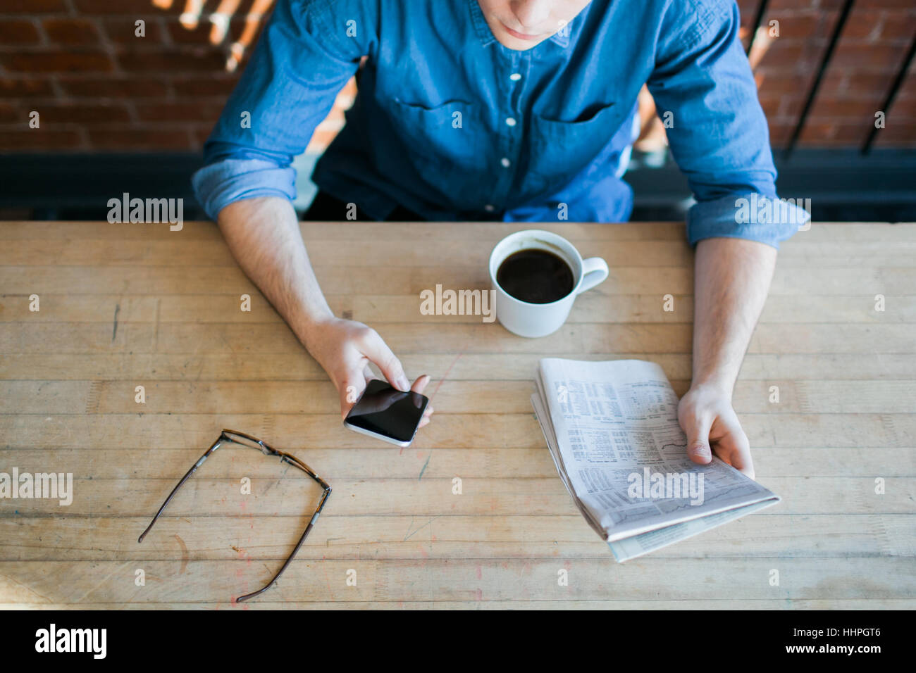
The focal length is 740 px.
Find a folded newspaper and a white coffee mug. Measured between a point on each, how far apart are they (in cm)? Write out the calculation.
Folded newspaper: pixel (634, 457), depth: about 72.7 cm
White coffee mug: pixel (541, 312), depth: about 77.3 cm
Difference in the image plane: about 16.8 cm
Depth difference = 77.3 - 72.7 = 4.6 cm
Straight-line distance = sqrt(difference in the image plane^2 + depth difference^2) = sqrt(16.8^2 + 4.6^2) = 17.4 cm
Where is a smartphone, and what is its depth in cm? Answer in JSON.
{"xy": [387, 413], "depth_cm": 74.3}
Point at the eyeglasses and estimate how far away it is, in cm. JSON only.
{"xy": [265, 451], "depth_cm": 73.7}
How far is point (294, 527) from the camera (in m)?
0.702
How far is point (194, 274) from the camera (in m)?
0.871
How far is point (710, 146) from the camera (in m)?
0.850
